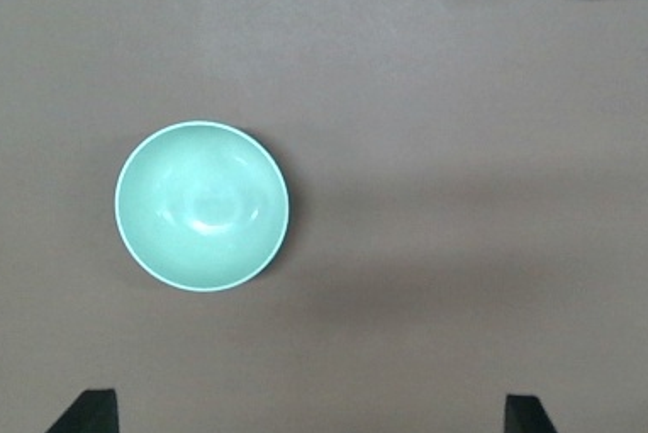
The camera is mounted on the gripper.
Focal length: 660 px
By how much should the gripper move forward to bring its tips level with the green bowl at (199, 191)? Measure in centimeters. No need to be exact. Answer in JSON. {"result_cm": 39}
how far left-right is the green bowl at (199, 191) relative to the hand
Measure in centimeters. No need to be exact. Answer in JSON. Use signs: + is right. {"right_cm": -12}
